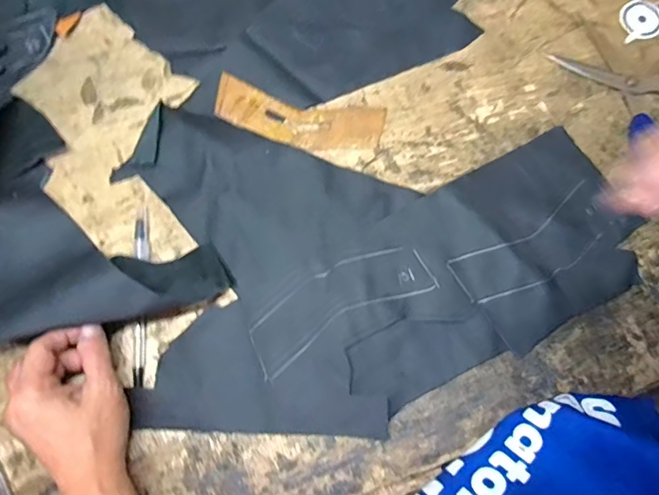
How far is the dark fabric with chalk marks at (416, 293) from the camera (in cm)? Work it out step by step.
Edge pixels: (167, 201), (643, 221)
True span ≈ 37.7 cm
Span in pixels = sqrt((643 - 167)^2 + (221 - 201)^2) = 476 px
Focal length ≈ 490 px
Distance = focal length * true span / span in pixels = 490 * 37.7 / 476 = 38.8 cm
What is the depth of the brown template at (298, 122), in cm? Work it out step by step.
Edge pixels: (215, 100), (380, 136)
True span ≈ 14.7 cm
Span in pixels = sqrt((380 - 215)^2 + (136 - 100)^2) = 169 px
Distance = focal length * true span / span in pixels = 490 * 14.7 / 169 = 42.6 cm
